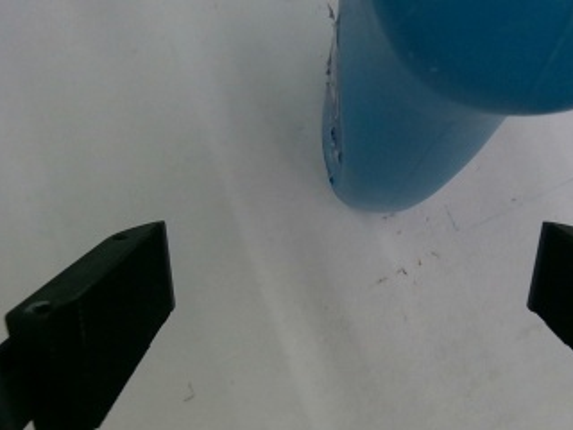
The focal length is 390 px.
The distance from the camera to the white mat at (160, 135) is 8.1 inches.
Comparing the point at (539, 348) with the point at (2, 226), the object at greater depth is the point at (2, 226).
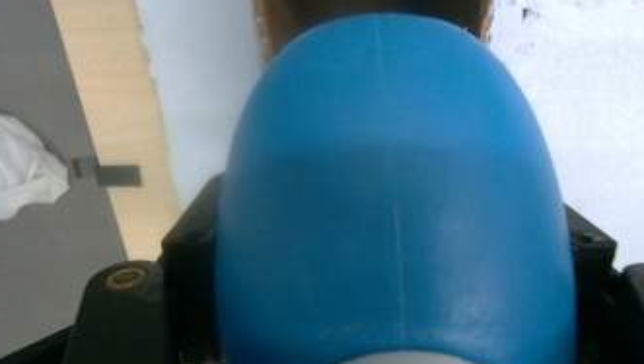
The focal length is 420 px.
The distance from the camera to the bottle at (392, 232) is 2.5 inches.
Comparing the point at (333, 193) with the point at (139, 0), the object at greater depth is the point at (139, 0).
